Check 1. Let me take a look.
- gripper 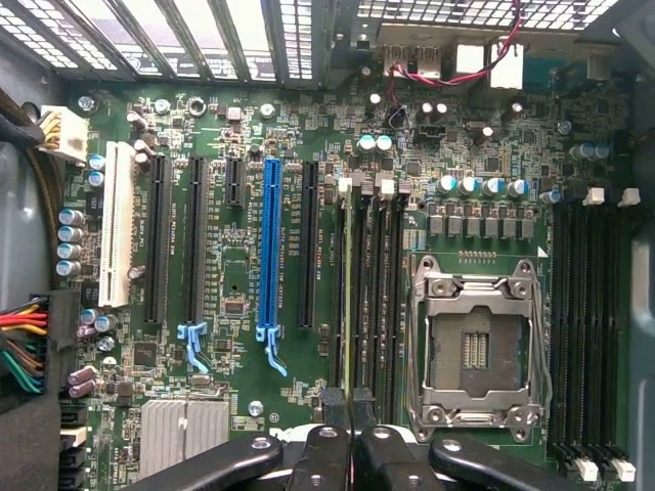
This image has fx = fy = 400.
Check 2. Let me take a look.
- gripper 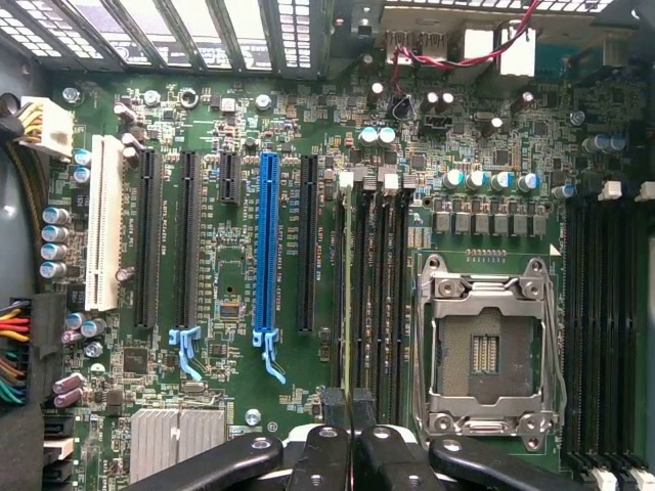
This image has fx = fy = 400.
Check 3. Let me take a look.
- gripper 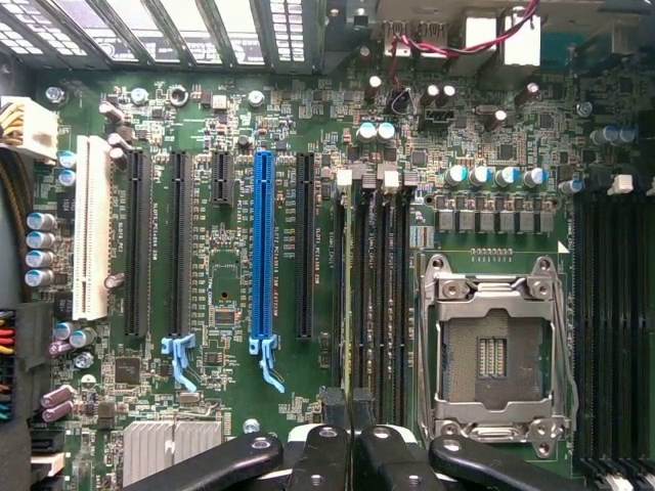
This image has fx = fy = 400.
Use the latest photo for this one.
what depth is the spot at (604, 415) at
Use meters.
0.20 m

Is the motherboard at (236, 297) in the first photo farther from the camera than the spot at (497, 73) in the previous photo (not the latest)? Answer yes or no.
yes

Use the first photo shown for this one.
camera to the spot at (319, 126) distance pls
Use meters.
0.23 m

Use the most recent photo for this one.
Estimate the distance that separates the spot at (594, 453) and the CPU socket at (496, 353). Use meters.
0.07 m

